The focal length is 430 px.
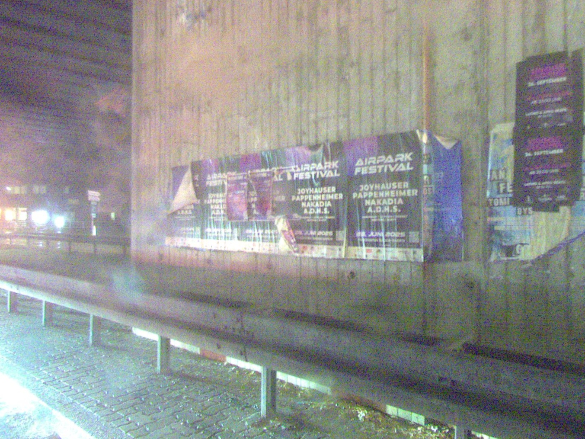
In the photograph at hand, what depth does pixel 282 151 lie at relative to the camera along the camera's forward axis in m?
3.41

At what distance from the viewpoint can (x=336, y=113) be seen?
3.17m

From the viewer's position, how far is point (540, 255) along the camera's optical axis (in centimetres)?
228

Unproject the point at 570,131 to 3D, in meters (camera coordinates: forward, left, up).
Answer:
(2.20, -1.46, 0.45)

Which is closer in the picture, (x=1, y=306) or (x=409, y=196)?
(x=409, y=196)

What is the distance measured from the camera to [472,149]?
8.45 ft

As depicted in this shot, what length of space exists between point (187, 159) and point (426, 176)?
2.56 m

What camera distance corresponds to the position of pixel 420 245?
2730 mm

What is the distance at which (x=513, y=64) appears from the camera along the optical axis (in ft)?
7.81

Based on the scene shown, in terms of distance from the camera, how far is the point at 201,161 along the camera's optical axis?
4201 mm

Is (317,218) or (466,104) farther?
(317,218)

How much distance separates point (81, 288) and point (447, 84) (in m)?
8.12

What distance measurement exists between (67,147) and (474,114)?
74.2 feet

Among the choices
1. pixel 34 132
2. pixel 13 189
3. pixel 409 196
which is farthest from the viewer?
pixel 13 189

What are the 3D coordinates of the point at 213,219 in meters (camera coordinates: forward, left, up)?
(4.06, 0.73, 0.01)

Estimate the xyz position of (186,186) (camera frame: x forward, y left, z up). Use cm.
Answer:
(436, 106, 32)

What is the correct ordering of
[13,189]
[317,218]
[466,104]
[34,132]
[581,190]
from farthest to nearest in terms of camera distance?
[13,189], [34,132], [317,218], [466,104], [581,190]

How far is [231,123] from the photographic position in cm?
397

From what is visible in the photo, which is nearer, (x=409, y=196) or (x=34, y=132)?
(x=409, y=196)

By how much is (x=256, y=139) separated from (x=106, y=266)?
1103cm

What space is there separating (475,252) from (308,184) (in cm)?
132

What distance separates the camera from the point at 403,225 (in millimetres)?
2805

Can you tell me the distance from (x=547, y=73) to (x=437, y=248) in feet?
3.68
